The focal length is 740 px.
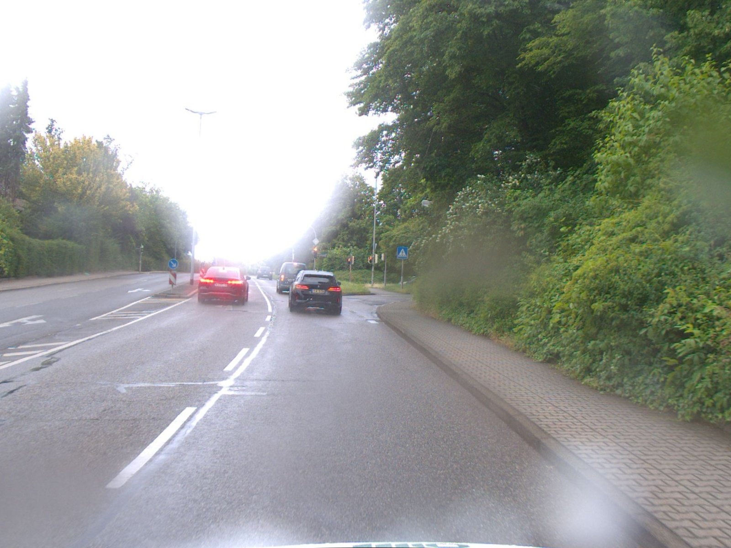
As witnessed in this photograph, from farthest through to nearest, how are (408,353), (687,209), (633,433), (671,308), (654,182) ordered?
1. (408,353)
2. (654,182)
3. (687,209)
4. (671,308)
5. (633,433)

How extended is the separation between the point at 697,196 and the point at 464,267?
1452 cm

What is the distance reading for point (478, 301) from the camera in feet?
62.8

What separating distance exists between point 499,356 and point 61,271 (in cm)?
4252

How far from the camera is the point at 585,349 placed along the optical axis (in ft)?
33.7

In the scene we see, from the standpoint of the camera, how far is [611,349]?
962cm

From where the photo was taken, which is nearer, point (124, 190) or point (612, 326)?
point (612, 326)

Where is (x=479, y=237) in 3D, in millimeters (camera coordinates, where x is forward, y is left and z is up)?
(22272, -3468, 1063)

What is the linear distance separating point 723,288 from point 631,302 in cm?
136

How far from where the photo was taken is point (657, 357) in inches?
341

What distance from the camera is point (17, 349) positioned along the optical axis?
524 inches

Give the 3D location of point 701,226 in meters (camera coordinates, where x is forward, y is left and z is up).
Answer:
(8.37, -3.83, 0.52)

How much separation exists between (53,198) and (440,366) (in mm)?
55806

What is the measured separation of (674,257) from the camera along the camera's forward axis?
815 centimetres

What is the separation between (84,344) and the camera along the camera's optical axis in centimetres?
1464

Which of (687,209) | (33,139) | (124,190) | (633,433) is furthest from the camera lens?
(124,190)

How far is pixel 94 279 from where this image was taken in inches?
2094

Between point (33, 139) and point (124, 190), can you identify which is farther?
point (124, 190)

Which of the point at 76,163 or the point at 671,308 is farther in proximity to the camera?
the point at 76,163

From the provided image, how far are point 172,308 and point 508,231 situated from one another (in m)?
12.5

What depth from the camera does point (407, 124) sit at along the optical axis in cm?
2645

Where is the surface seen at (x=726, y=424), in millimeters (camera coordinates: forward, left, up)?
(6952, -3415, -1358)

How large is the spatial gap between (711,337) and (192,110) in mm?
42380
